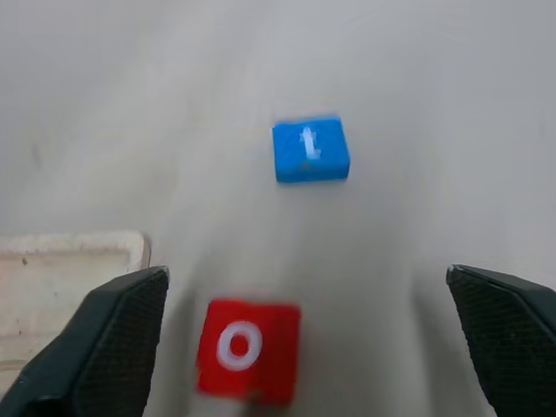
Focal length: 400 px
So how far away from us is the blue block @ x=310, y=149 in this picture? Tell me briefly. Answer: The depth of the blue block @ x=310, y=149 is 14.9 centimetres.
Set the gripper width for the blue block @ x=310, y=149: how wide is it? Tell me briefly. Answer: The estimated width of the blue block @ x=310, y=149 is 2.7 centimetres.
